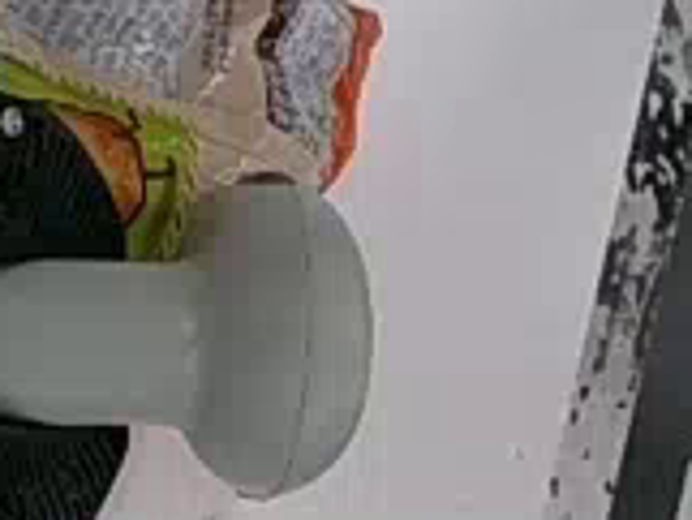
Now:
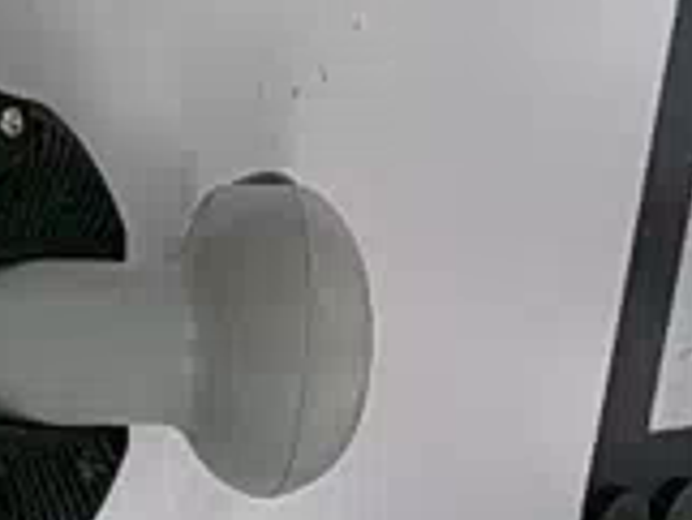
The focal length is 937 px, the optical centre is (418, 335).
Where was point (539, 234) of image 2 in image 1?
out of view
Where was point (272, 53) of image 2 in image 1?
out of view
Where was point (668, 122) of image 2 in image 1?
[662, 401]
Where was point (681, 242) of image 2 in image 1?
[673, 515]
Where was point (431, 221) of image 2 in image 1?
out of view
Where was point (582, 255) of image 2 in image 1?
out of view
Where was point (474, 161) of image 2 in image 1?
out of view
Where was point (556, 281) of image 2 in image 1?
out of view
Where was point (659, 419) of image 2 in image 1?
out of view
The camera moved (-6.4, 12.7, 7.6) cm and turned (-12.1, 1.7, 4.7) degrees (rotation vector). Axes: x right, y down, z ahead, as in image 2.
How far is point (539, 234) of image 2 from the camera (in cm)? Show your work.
Same point in image 1: out of view, so can't triangulate
Depth by eye ≈ 38.7 cm
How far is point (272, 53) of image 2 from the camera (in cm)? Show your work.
Same point in image 1: out of view, so can't triangulate
Depth by eye ≈ 26.4 cm
